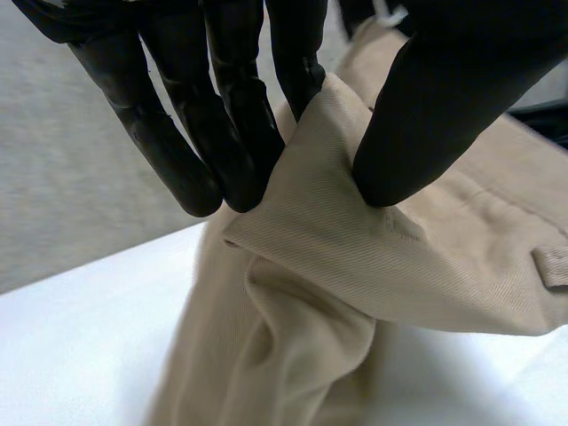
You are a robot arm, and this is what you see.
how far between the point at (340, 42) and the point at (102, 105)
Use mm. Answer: 493mm
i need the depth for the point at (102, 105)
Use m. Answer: 0.532m
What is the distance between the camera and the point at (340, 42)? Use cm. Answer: 74.0cm
